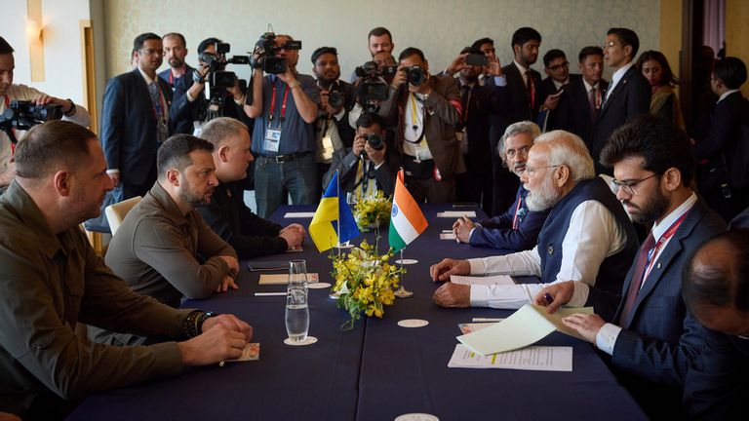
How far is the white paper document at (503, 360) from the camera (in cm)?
205.9
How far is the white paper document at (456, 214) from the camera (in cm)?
500.4
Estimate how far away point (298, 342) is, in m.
2.248
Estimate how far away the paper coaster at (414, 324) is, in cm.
244.1
